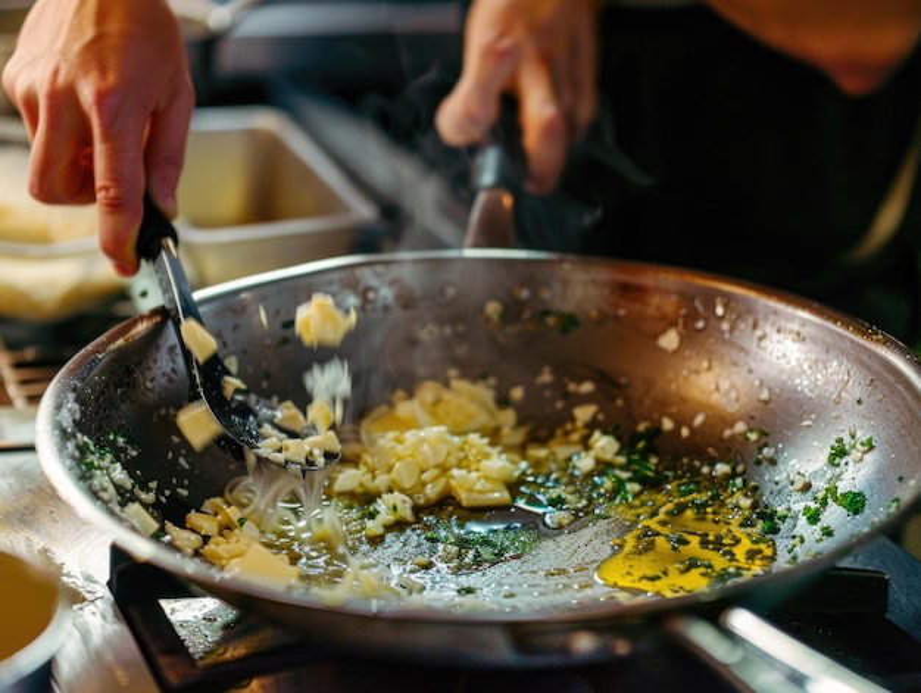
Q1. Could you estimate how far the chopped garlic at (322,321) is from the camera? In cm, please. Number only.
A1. 65.4

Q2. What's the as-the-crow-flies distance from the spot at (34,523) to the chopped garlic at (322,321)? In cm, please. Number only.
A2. 13.7

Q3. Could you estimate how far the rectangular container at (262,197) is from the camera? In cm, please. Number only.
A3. 106.4

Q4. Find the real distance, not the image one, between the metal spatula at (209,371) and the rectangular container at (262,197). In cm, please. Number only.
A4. 46.2

